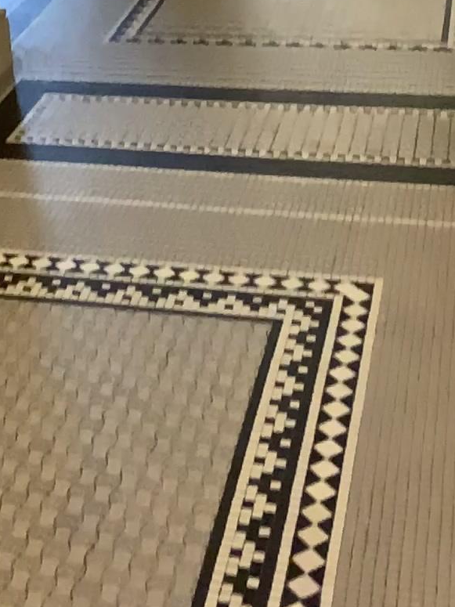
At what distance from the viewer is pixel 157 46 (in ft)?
13.9

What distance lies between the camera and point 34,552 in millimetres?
2170

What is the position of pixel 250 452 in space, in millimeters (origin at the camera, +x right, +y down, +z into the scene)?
(43, 282, 2397)

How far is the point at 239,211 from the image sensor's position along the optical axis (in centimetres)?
321

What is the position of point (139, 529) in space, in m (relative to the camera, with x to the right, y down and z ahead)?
(-0.16, 0.40, 2.22)

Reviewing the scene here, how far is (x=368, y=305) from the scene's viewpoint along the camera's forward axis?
9.24 feet

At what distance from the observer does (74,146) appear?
3589 mm

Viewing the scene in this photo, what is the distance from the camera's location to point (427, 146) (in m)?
3.52

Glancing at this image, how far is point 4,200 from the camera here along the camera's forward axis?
3.31m

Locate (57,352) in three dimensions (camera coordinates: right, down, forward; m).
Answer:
(-0.37, 0.11, 2.70)

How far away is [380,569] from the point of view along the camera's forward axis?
2123 millimetres

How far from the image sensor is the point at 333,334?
2.72 meters
